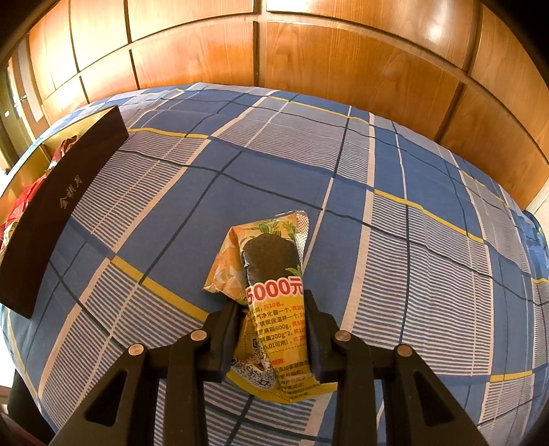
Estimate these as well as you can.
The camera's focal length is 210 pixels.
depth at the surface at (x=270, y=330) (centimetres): 8.8
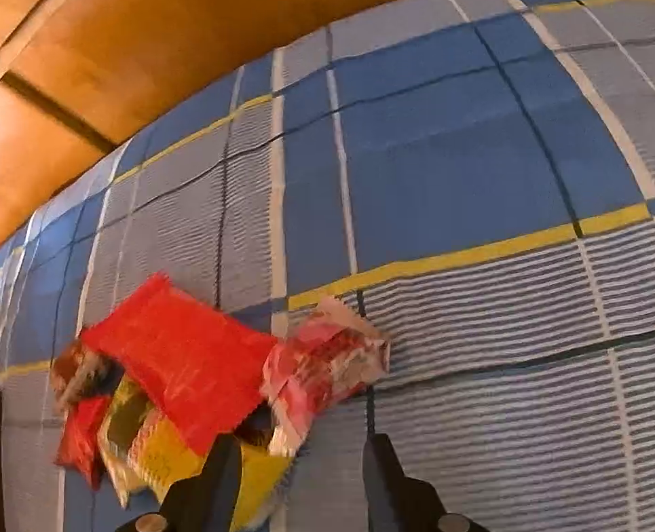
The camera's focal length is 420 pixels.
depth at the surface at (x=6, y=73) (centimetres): 28.5
